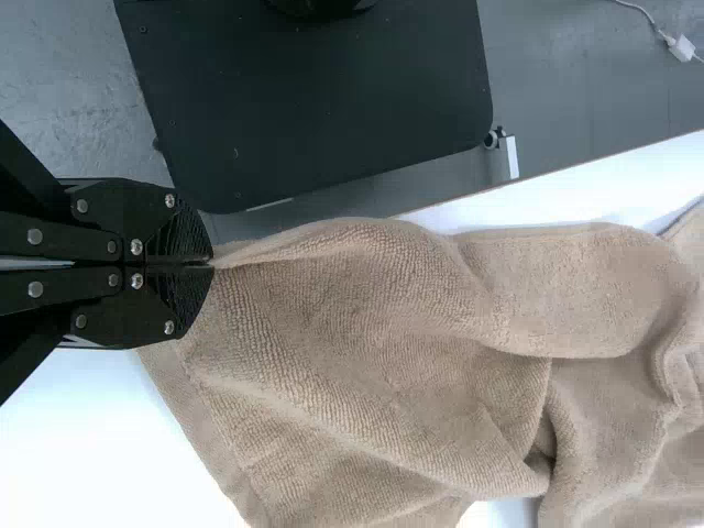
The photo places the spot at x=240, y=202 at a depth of 671 mm.
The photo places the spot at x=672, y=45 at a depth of 1481 mm.
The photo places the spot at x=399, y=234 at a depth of 227 mm.
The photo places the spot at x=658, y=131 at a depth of 1473 mm.
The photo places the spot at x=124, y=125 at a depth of 874 mm.
